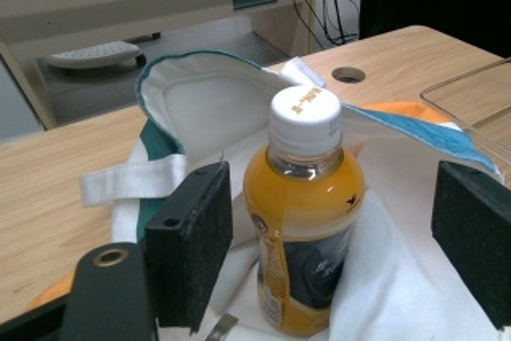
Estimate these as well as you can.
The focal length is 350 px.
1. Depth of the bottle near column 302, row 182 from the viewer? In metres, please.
0.15 m
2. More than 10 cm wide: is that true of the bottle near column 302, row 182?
no
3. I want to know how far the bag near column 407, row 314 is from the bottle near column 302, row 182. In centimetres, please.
12 cm
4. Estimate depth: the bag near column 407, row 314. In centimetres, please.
21 cm
